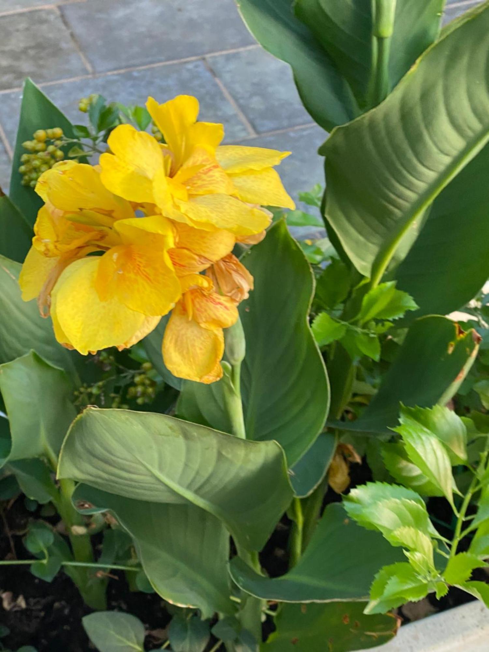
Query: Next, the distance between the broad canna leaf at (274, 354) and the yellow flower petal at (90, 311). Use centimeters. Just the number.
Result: 33.6
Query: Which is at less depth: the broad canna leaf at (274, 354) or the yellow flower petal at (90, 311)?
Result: yellow flower petal
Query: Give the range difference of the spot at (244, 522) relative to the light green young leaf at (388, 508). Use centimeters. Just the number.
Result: 18.8
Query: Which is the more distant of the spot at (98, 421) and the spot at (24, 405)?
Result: spot at (24, 405)
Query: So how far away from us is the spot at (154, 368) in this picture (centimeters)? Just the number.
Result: 108.2
